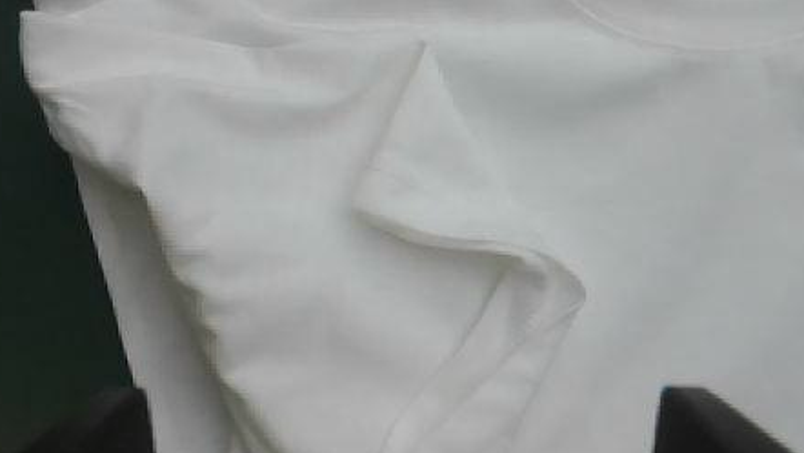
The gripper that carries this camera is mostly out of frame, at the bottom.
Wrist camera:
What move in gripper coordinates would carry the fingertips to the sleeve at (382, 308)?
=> Using the gripper's own axes, the move from the fingertips to the sleeve at (382, 308) is 0.6 cm left, 6.4 cm down and 16.8 cm forward.
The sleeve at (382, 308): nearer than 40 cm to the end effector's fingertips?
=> yes
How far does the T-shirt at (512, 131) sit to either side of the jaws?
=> Lining my fingers up with the T-shirt at (512, 131) takes a sideways move of 3.8 cm right.
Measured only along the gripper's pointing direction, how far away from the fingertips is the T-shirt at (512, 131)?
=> The axial distance from the jaws to the T-shirt at (512, 131) is 19.9 cm.
